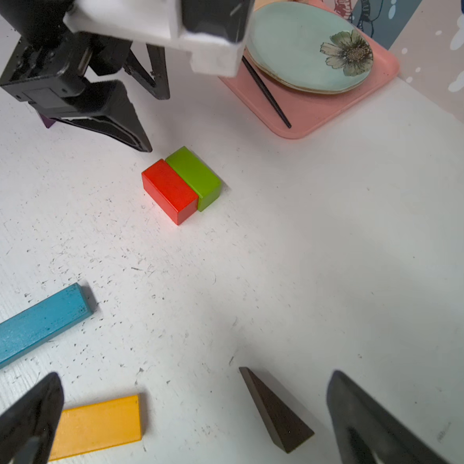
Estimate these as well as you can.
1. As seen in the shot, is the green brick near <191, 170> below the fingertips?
No.
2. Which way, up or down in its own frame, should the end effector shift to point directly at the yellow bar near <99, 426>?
You'd move down.
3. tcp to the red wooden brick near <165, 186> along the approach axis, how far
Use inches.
8.0 inches in the pointing direction.
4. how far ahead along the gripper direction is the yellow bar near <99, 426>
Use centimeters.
Around 5.6 centimeters forward.
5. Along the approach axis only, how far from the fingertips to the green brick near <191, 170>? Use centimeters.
22.0 centimeters more.
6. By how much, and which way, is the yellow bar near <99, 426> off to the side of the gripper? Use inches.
Should be 2.9 inches to the left.
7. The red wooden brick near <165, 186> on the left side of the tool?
yes
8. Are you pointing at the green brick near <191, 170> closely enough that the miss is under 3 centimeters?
yes
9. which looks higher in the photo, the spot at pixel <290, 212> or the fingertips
The spot at pixel <290, 212> is higher in the photo.
